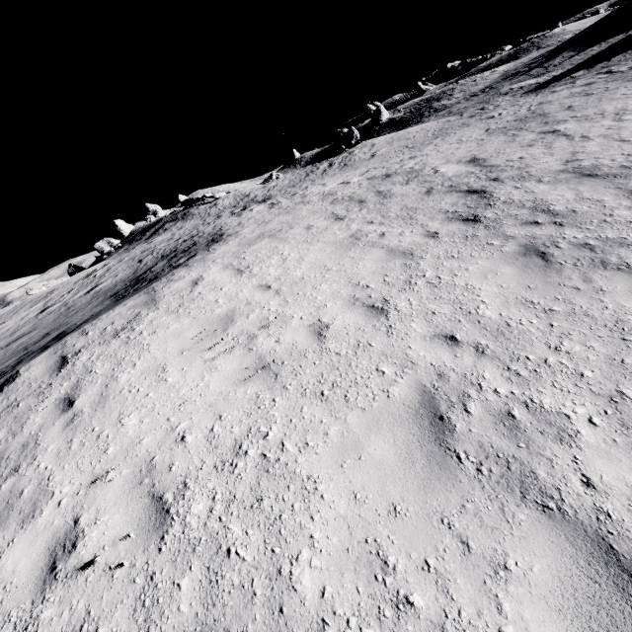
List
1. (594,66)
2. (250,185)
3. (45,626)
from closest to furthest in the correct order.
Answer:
(45,626) < (594,66) < (250,185)

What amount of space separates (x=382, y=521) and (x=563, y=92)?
23790mm

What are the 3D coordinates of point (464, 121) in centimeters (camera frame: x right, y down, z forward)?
(1029, -1343, 2188)

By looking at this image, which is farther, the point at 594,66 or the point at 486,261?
the point at 594,66

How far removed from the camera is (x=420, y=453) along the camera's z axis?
3297mm

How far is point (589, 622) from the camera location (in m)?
2.15

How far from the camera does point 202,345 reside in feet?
18.8

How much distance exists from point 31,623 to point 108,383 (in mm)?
3005

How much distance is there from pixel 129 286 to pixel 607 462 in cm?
1363

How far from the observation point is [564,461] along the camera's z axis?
296 centimetres

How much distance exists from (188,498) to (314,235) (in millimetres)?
7587

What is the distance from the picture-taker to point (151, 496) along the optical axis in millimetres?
3516

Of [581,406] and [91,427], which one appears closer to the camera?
[581,406]

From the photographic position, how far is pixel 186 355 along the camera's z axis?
18.1 feet

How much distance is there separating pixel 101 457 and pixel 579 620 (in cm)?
496

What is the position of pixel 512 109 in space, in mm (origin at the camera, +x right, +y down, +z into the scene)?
(11767, -12419, 18969)

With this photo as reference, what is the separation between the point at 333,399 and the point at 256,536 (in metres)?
1.71

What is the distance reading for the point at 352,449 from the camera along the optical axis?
3492 mm

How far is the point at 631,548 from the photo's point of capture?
2.40 m

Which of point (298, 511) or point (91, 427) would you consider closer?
point (298, 511)

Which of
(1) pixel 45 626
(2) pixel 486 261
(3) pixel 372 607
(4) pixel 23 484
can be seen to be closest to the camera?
(3) pixel 372 607

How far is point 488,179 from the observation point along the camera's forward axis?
9992mm

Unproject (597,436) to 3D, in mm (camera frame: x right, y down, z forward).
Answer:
(2745, 1178, 3076)
